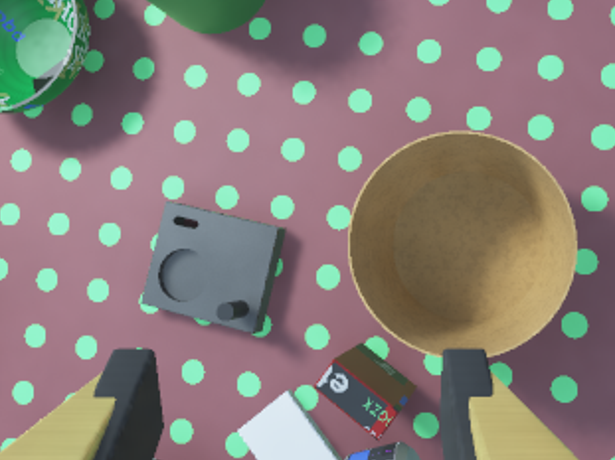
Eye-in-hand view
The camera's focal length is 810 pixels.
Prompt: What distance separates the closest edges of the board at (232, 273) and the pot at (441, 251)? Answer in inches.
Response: ~2.3 in.

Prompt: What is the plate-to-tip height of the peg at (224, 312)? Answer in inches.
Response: ~1.0 in.

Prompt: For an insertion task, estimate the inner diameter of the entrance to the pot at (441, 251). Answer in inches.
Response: ~4.1 in.

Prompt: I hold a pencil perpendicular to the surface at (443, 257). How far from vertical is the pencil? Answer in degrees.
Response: ~0°.

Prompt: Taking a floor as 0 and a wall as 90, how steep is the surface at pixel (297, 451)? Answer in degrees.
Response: ~0°.

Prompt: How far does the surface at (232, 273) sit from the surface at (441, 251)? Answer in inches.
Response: ~4.6 in.

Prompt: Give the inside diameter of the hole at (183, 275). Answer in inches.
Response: ~1.2 in.

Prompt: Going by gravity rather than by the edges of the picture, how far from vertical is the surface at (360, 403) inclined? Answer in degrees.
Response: ~90°.

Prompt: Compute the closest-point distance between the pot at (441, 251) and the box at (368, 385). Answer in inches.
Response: ~1.0 in.

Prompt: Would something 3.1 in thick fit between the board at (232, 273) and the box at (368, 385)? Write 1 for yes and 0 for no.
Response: 0

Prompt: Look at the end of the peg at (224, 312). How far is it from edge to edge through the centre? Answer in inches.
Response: ~0.4 in.

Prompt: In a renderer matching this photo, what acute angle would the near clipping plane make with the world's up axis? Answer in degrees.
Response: ~76°.

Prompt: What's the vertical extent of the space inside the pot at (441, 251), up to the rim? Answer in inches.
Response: ~2.8 in.

